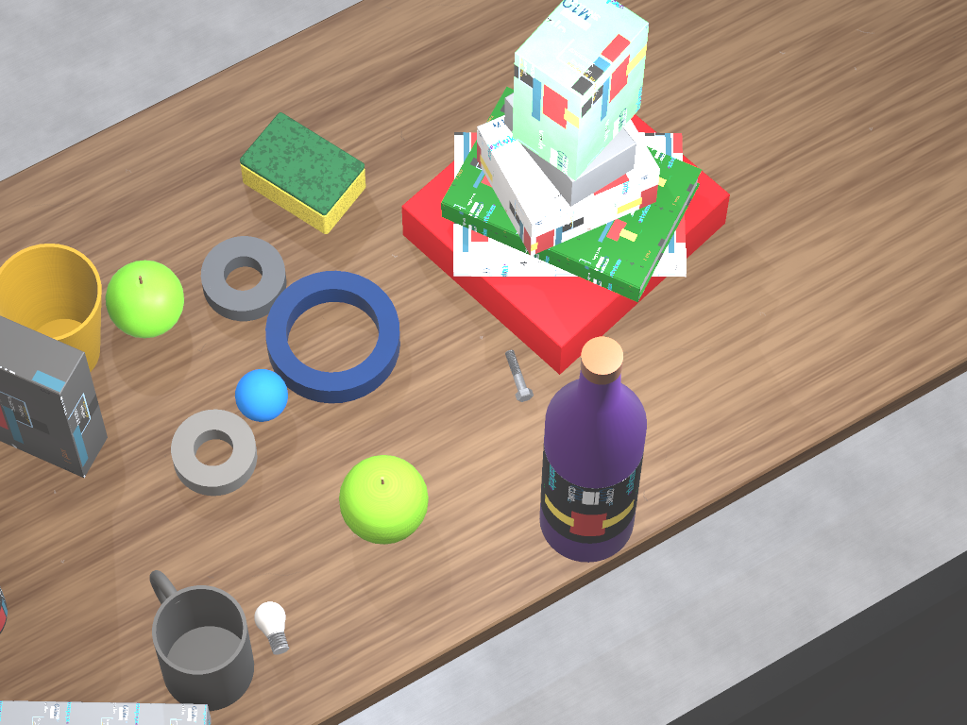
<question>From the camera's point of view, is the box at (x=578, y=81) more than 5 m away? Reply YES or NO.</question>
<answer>NO</answer>
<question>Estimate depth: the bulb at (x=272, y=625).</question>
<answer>2.3 m</answer>
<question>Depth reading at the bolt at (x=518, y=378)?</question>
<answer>2.4 m</answer>
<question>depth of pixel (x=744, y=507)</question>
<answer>3.1 m</answer>
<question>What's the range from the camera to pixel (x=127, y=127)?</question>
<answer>2.5 m</answer>
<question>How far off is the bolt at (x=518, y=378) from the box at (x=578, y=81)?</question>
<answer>0.3 m</answer>
